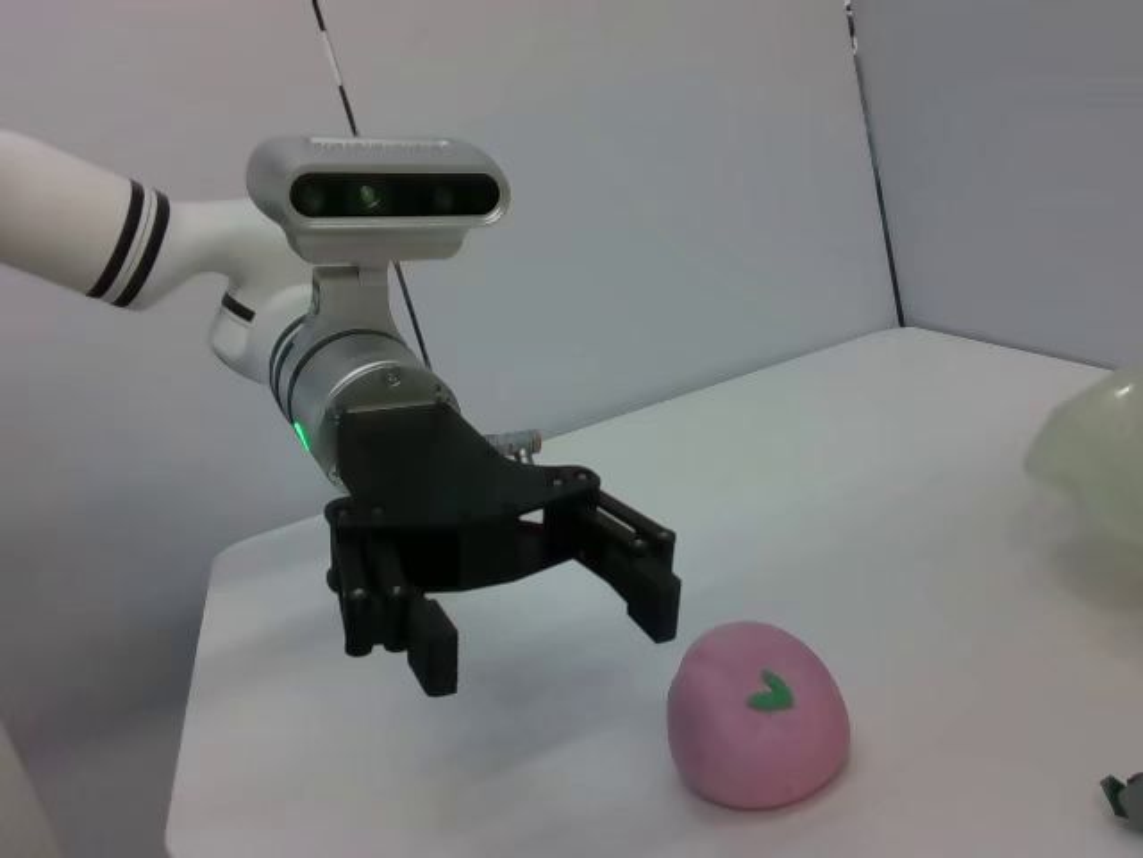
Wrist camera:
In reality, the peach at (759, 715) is 6.3 centimetres wide.
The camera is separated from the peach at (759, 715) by 37.8 centimetres.
